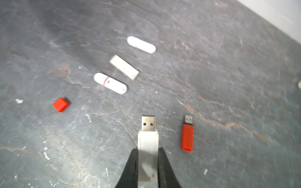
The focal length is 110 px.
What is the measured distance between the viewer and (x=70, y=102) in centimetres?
18.0

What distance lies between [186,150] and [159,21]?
25.6 cm

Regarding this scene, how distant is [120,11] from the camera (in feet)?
0.801

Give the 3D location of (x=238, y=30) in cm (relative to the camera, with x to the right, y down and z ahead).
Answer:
(22.5, -14.4, 25.9)

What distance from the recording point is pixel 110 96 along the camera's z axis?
188 mm

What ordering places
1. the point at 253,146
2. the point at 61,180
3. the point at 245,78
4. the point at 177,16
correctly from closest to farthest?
1. the point at 61,180
2. the point at 253,146
3. the point at 245,78
4. the point at 177,16

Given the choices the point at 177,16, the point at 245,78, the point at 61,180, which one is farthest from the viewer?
the point at 177,16

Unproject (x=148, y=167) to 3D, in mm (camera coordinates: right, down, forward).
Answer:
(1, 58, 89)

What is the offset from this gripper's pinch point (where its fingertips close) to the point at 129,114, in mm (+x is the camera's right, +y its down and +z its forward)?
(-33, -17, 87)

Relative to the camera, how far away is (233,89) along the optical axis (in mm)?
214

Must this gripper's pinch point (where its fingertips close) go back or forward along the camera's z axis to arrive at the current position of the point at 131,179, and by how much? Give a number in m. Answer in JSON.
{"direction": "back", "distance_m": 0.033}

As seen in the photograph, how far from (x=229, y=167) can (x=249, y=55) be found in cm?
23.0

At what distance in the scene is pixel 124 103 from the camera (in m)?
0.187

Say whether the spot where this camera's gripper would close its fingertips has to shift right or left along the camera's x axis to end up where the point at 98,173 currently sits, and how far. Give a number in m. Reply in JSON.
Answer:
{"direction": "left", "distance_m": 0.074}

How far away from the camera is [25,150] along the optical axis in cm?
15.6

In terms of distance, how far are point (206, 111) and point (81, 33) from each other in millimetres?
290

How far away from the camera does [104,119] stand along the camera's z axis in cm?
17.7

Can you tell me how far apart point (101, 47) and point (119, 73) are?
2.61 inches

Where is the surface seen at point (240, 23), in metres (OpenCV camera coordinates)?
(0.238, -0.167, 0.267)

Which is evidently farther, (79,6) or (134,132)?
(79,6)

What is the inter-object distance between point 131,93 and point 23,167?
0.601ft

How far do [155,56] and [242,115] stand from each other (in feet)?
0.657

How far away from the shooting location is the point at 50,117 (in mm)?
171

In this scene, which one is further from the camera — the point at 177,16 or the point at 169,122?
the point at 177,16

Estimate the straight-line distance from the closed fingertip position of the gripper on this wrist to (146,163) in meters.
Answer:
0.008

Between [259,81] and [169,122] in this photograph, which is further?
[259,81]

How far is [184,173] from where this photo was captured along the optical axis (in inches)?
6.51
